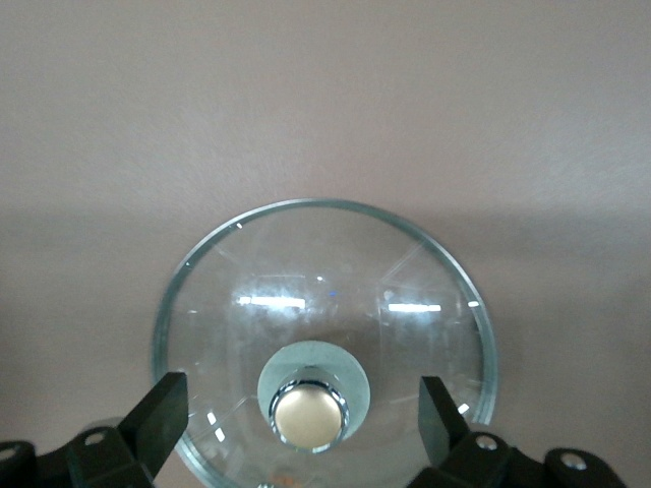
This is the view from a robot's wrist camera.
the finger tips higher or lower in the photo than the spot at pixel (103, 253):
lower
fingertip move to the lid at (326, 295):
right by 0 in / up by 1 in / forward by 4 in
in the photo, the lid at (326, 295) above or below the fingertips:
above
